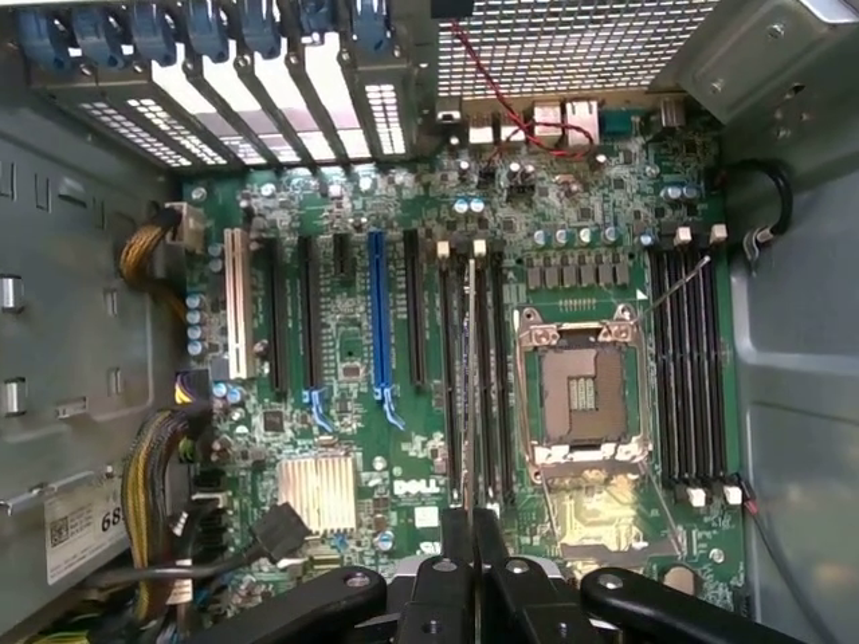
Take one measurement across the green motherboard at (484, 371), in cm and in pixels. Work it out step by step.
Real size ≈ 30.7 cm
Opposite edges: (213, 389), (731, 356)
Size in pixels = √((731 − 213)² + (389 − 356)²) = 519 px
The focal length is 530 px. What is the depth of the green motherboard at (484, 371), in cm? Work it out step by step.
Depth = focal length × real size ÷ size in pixels = 530 × 30.7 ÷ 519 = 31.4 cm
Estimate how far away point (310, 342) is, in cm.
31.0
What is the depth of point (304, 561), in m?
0.314
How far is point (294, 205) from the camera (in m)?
0.319
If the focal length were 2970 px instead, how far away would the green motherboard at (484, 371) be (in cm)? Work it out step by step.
Depth = focal length × real size ÷ size in pixels = 2970 × 30.7 ÷ 519 = 175.7 cm
